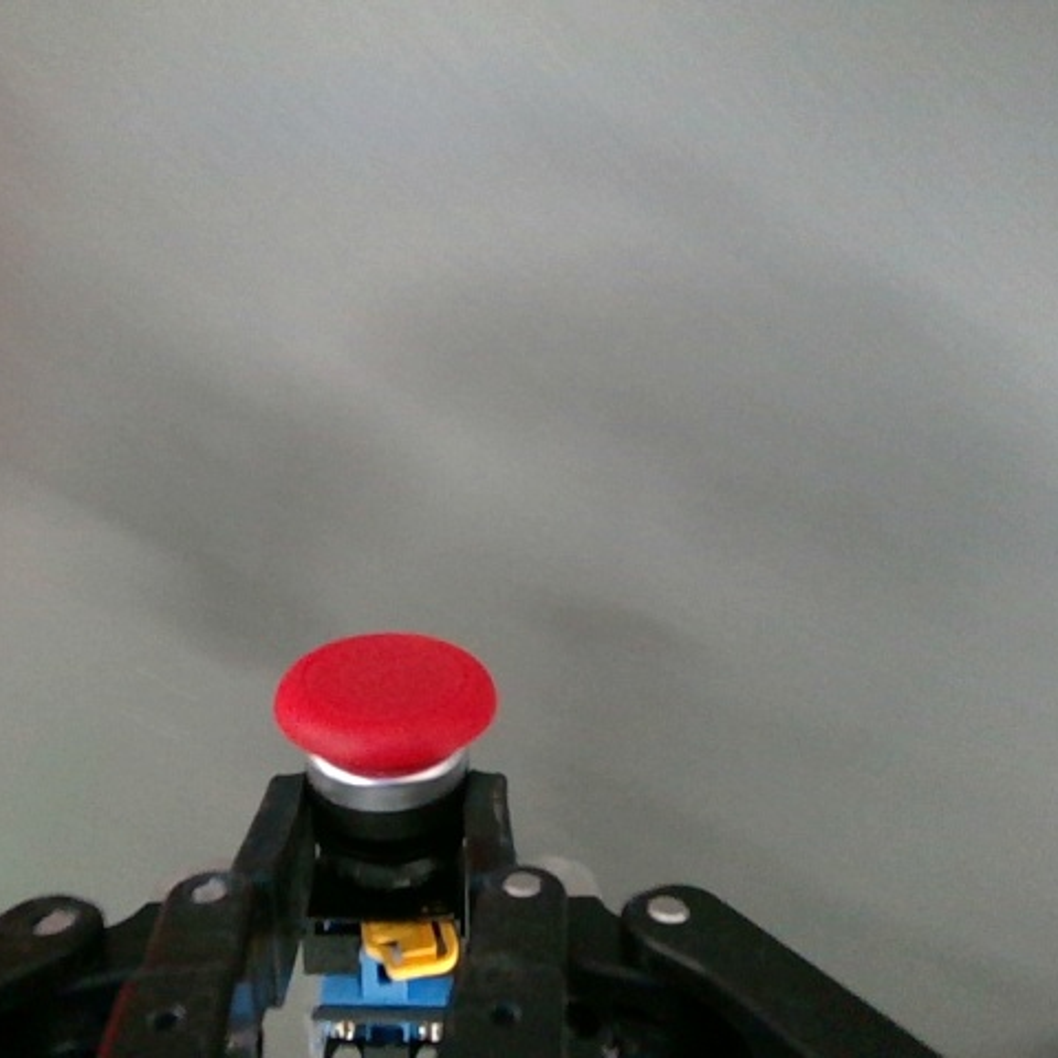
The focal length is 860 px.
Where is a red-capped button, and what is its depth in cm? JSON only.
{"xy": [386, 699], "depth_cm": 14.3}
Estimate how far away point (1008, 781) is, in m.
0.242
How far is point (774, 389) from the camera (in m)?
0.206
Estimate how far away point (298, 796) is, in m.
0.150
